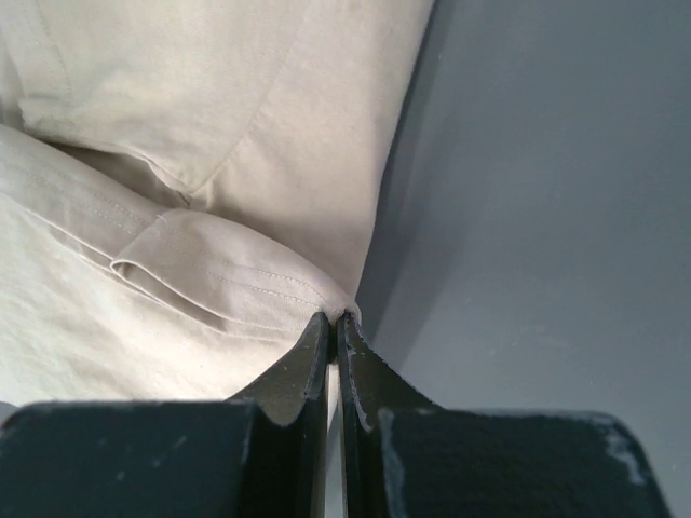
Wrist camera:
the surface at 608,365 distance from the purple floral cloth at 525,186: Not in this picture
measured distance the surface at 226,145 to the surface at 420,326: 4.7 inches
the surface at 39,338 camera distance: 9.3 inches
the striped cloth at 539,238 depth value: Not in the image
